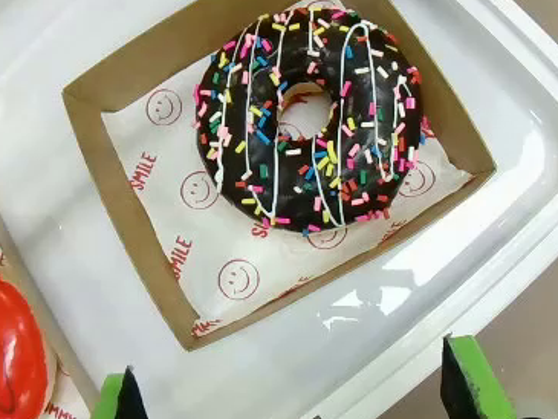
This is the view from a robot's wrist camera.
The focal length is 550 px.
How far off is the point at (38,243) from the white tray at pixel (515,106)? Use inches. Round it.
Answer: 9 inches.
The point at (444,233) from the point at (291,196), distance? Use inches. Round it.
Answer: 3 inches.
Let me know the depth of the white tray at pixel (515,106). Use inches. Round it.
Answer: 9 inches.
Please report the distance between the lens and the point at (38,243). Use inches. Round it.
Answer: 10 inches.
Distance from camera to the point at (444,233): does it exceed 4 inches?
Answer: Yes.
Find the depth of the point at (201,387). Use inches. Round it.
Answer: 9 inches.
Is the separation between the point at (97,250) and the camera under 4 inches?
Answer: No.
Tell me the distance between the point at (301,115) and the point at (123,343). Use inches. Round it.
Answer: 5 inches.
